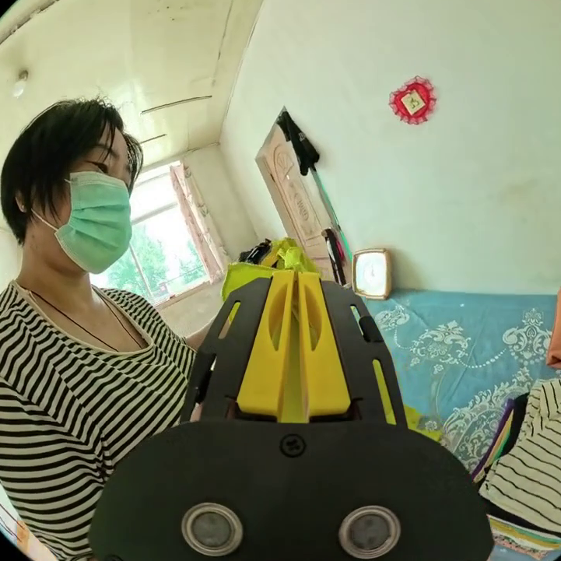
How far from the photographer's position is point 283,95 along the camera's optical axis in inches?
69.55

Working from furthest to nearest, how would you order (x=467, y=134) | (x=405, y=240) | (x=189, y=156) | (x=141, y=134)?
(x=189, y=156) → (x=141, y=134) → (x=405, y=240) → (x=467, y=134)

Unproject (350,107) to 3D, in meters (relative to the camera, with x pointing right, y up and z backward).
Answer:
(0.482, 1.242, -1.231)

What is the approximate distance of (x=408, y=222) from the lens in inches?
49.21

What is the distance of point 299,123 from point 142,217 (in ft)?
12.100

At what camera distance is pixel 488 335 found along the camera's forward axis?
0.650 meters

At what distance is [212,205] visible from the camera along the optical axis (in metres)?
4.084

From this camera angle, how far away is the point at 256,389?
0.210 ft

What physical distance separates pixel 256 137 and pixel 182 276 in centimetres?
296.5

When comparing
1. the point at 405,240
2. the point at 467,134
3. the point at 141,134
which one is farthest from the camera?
the point at 141,134

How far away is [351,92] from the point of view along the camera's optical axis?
1.157 m

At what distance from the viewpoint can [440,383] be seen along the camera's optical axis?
2.012 ft

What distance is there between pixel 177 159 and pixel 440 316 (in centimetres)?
487.0

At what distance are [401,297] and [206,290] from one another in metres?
3.710

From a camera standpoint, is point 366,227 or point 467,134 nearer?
point 467,134

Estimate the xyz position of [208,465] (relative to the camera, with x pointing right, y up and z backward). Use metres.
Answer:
(-0.018, -0.045, -0.040)

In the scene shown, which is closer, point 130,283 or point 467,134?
point 467,134

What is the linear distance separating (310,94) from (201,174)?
312.4 centimetres

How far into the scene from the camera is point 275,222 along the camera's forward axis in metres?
3.243

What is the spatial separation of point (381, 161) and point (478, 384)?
4.519 ft

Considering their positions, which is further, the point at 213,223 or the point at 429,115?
the point at 213,223

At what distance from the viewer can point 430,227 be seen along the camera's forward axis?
3.667 ft

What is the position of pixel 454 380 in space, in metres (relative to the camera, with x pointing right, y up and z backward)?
(0.623, -0.366, -0.582)
